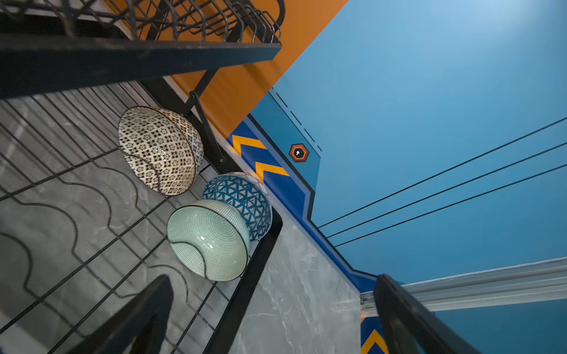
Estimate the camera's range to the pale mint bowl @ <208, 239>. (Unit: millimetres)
301 millimetres

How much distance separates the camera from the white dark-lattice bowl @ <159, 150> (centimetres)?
30.6 centimetres

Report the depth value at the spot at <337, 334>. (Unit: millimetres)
429 millimetres

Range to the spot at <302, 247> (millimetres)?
479 millimetres

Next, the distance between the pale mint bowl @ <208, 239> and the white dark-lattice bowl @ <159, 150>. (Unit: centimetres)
14.8 centimetres

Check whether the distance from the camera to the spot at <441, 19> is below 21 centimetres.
no

